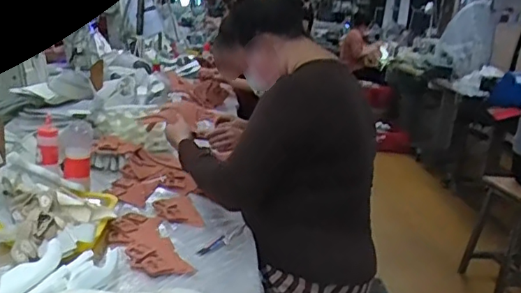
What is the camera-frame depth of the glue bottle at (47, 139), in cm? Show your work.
Opposite edges: (47, 114), (49, 167)
Actual span across the line of sight ≈ 12.6 cm
Span in the image = √((49 − 47)² + (167 − 114)²) = 53 px
Focal length ≈ 550 px
Depth = focal length × actual span / span in the image = 550 × 12.6 / 53 = 130.8 cm
